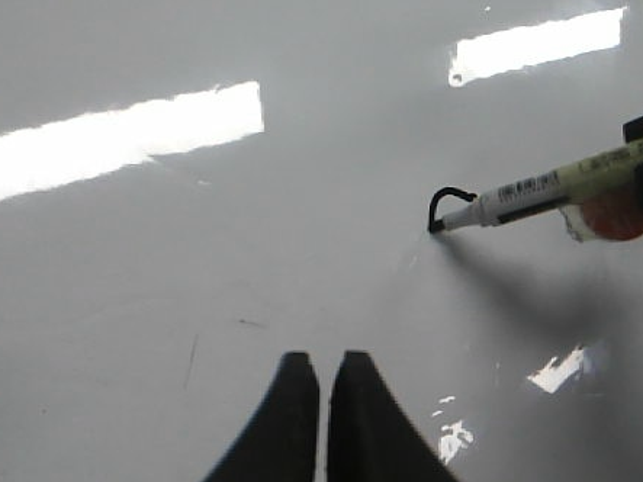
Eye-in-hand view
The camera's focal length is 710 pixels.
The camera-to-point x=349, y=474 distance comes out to 88 mm.
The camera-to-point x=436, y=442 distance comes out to 263 mm.
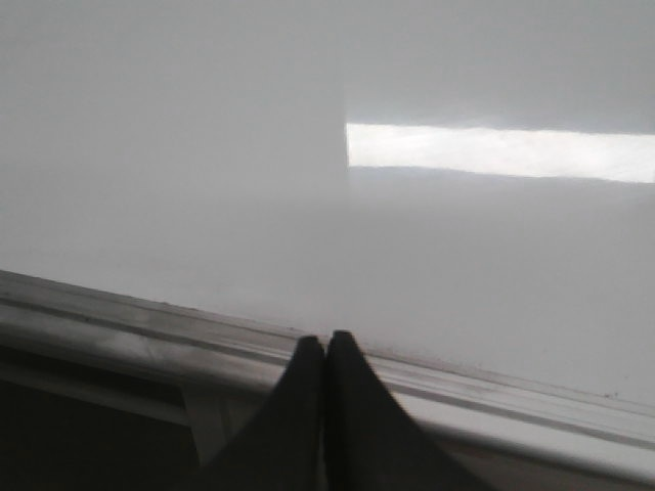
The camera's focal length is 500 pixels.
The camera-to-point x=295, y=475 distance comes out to 64 mm.
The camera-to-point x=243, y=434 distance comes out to 74 mm.
